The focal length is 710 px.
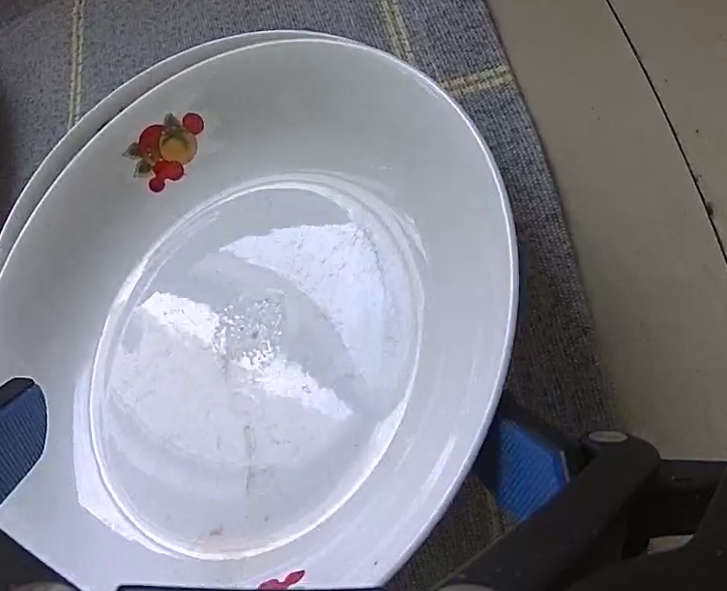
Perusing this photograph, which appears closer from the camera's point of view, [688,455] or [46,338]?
[688,455]

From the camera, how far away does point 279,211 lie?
0.608 feet

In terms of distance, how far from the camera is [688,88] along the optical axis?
198 mm

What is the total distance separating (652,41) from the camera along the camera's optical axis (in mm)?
207

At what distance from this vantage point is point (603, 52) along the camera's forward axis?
0.211 metres

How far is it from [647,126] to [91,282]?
0.550 feet

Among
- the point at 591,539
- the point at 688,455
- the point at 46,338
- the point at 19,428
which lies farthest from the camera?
the point at 46,338

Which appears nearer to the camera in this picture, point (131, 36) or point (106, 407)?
point (106, 407)

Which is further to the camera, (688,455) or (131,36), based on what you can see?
(131,36)

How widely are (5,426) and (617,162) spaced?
0.170 metres

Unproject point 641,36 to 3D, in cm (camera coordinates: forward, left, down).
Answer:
(20.9, -9.0, -7.9)

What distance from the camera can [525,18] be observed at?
0.736 feet

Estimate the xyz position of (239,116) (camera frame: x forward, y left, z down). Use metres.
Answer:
(0.192, 0.033, -0.049)

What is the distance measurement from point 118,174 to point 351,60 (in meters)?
0.076

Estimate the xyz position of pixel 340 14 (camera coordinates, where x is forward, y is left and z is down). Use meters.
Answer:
(0.249, 0.007, -0.100)

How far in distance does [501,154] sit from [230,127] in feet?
0.257

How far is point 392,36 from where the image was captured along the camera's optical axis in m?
0.237

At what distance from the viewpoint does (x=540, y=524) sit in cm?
7.3

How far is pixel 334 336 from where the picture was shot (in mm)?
162

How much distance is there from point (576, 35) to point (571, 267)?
0.262 ft

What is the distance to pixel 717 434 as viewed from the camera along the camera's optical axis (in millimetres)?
165

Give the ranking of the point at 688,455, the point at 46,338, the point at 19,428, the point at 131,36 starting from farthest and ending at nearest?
the point at 131,36, the point at 46,338, the point at 688,455, the point at 19,428

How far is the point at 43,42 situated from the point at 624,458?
0.321m
